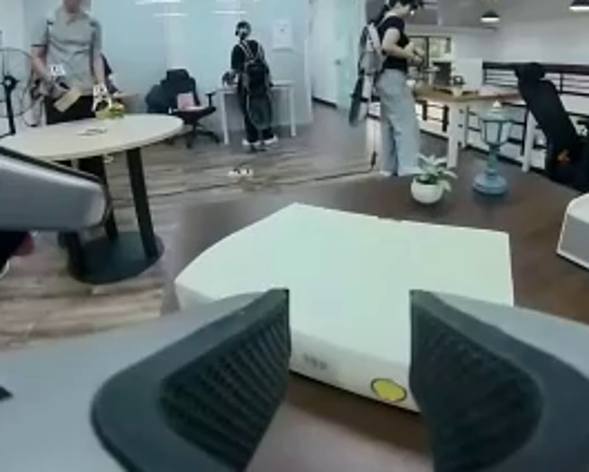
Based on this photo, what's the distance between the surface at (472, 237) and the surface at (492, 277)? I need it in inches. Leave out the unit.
3.3

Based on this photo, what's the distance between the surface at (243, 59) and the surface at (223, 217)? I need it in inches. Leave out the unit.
138.2

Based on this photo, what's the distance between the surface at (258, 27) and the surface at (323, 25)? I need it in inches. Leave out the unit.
50.9

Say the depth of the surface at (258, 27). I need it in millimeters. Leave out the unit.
4398

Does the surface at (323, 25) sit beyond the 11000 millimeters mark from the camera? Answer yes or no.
No

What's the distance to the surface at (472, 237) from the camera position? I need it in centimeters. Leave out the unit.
39.2

